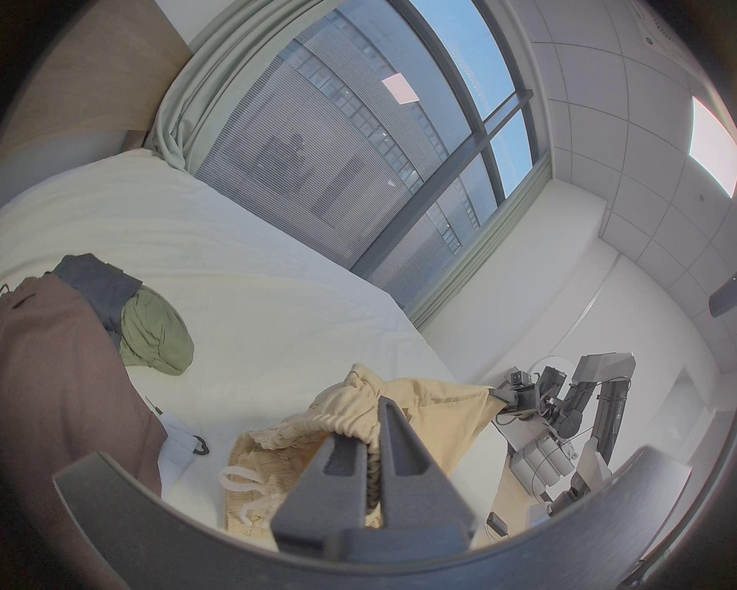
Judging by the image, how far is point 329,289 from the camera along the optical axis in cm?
86.3

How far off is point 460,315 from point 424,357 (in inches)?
49.01

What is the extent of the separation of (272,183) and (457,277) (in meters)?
1.801

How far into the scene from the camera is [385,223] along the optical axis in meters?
1.520

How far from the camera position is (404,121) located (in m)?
1.054

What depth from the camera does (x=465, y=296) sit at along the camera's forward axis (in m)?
2.075

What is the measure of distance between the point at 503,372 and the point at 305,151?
2.800m

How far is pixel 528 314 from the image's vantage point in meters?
1.697

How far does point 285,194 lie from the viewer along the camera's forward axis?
107.1cm

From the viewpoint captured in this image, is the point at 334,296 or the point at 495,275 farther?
the point at 495,275

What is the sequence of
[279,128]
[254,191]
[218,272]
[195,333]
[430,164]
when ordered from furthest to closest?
[430,164] > [254,191] > [279,128] > [218,272] > [195,333]

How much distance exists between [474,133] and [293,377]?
2057 millimetres

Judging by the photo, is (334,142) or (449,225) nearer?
(334,142)

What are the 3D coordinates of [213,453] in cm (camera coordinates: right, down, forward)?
(-18.6, 19.1, 16.0)

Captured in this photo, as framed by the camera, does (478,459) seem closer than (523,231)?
Yes

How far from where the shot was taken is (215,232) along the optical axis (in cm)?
51.9

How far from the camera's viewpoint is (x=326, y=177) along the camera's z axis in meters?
1.119

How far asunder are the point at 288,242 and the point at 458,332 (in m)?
1.889

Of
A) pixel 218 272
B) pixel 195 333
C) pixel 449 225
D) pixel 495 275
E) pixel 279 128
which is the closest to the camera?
pixel 195 333

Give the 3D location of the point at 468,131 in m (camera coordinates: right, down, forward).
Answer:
(0.837, -1.360, 1.257)

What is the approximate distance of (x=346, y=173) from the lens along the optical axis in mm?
1152

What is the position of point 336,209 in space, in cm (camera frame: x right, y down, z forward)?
(-21.4, -58.3, 127.8)

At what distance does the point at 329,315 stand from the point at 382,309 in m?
0.595
